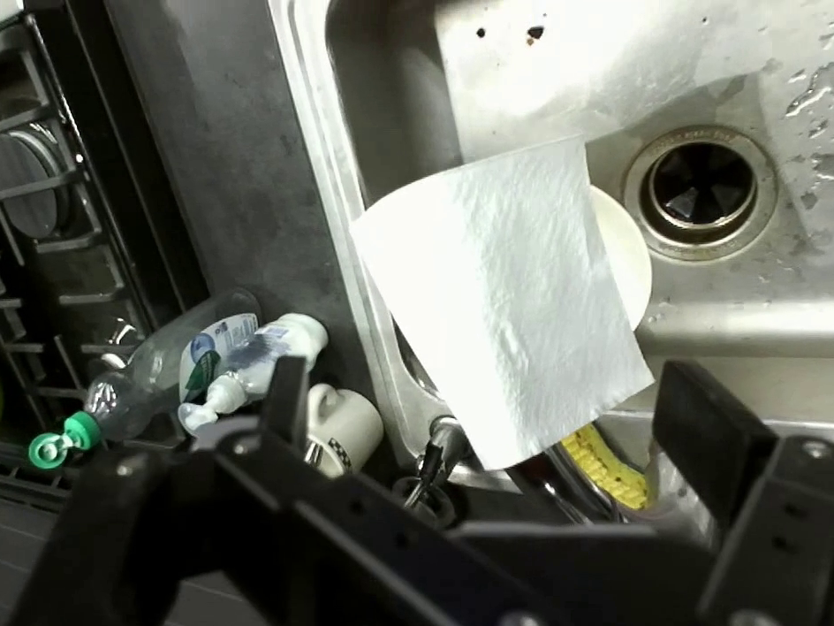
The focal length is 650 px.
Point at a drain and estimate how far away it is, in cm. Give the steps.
Position in the image: (701, 184)
Endpoints: (669, 134), (738, 250)
Size in the image = √((738 − 669)² + (250 − 134)²) = 135 px
Real size ≈ 11.5 cm
Depth = focal length × real size ÷ size in the image = 650 × 11.5 ÷ 135 = 55.4 cm
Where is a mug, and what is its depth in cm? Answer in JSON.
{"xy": [344, 421], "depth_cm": 60.8}
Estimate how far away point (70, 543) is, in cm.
9.0
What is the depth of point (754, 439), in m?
0.126
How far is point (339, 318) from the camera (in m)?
0.619
